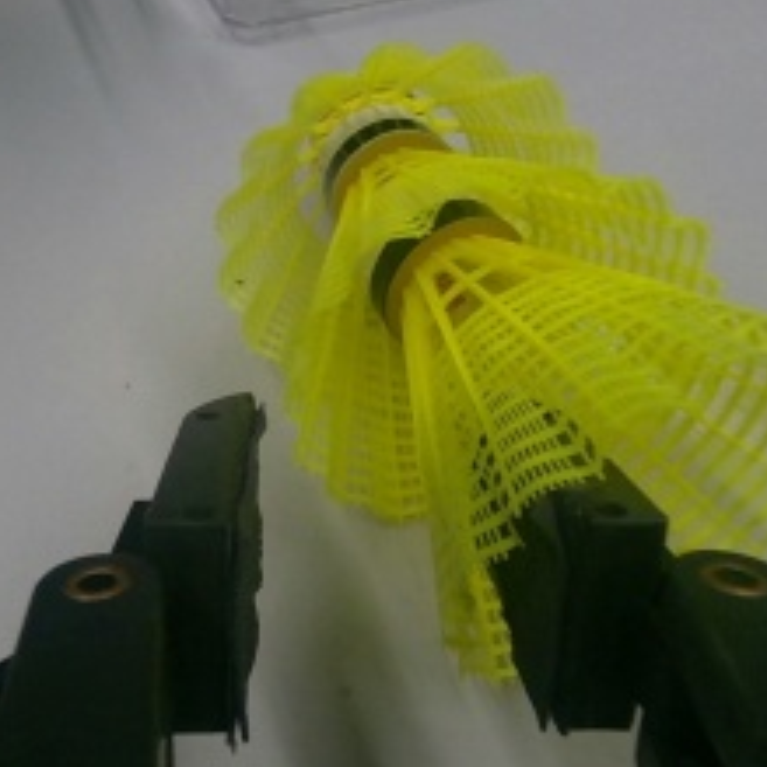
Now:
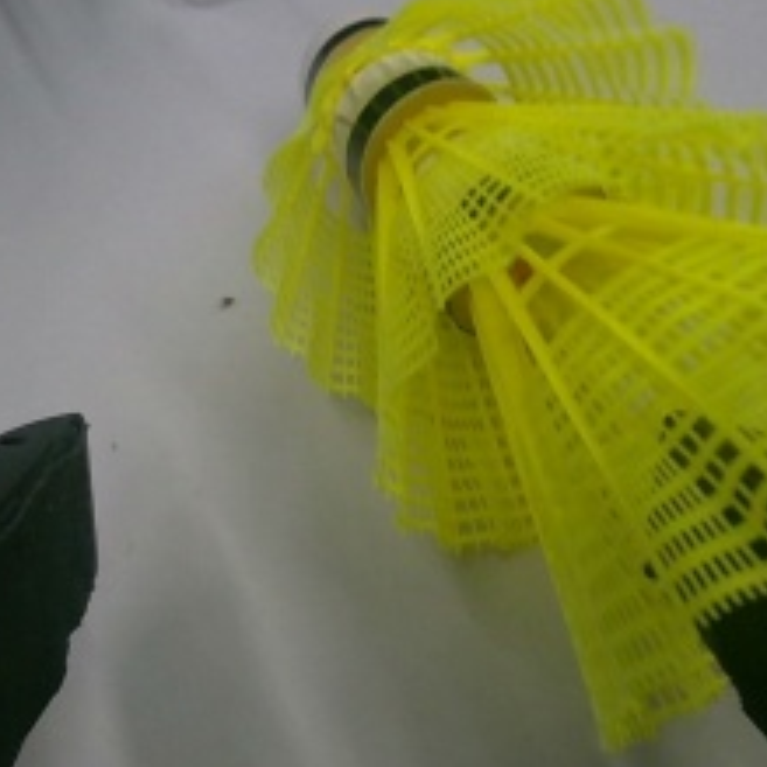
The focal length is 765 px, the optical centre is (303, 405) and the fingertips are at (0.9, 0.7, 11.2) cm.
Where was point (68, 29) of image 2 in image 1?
[130, 50]
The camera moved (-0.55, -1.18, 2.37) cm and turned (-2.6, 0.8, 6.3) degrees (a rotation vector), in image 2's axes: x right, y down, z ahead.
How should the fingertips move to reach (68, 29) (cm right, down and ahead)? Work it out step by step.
In image 1: (130, 50)
Lens distortion: small
With the camera's turn undone = (130, 50) rotated by (2.6, -0.8, -6.3) degrees = (74, 28)
Parallax in x = 74 - 68 = 6 px, too small to triangulate
Depth by eye ≈ 19.4 cm
Right of the camera = (x - centre x) · depth / focal length = (68 - 303) · 19.4 / 765 = -6.0 cm
Down from the camera = (y - centre y) · depth / focal length = (29 - 405) · 19.4 / 765 = -9.5 cm
From the fingertips = (right, down, depth) - fingertips = (-6.0, -9.5, 19.4) - (0.9, 0.7, 11.2) = (-6.9, -10.2, 8.2) cm
Between the fingers? no
